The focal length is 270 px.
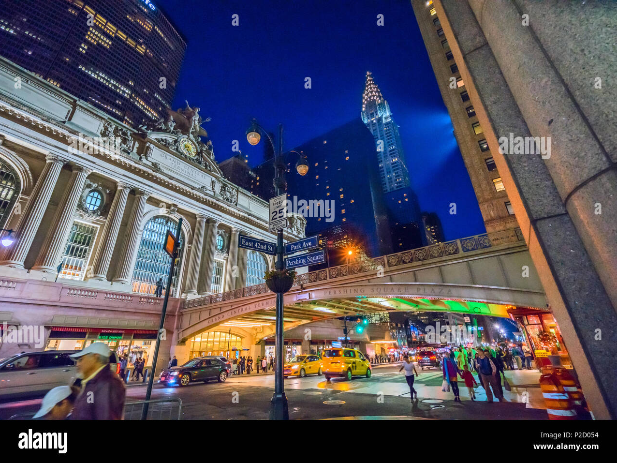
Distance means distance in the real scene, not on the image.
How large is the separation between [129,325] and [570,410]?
91.3 feet

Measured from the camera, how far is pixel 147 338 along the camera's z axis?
24.3 metres

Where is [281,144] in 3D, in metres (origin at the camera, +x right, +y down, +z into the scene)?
(-0.94, -3.01, 9.20)

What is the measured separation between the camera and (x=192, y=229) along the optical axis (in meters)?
33.5

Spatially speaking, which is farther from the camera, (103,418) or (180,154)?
(180,154)

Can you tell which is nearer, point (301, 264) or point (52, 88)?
point (301, 264)

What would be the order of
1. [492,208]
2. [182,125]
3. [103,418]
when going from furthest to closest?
[182,125]
[492,208]
[103,418]

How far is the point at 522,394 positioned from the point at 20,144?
37649 mm

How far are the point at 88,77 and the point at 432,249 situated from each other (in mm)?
92082

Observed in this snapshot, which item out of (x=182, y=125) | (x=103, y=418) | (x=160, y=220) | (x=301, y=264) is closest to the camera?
(x=103, y=418)

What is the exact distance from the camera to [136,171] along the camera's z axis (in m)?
28.6

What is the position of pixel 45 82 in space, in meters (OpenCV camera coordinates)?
(-25.18, -14.18, 25.41)

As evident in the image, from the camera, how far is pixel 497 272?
11955 mm

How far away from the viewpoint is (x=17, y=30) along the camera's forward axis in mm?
62548

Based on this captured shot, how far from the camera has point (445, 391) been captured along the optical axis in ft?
38.9

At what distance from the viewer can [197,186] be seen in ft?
112

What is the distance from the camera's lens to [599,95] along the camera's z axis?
8.35ft

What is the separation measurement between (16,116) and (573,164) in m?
34.2

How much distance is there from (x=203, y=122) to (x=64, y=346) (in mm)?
33324

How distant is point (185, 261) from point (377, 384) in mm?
25393

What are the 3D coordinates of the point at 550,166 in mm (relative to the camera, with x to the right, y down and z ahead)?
(2821, -754, 3105)

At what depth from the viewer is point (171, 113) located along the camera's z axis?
3882cm

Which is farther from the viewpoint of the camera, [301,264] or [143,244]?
[143,244]
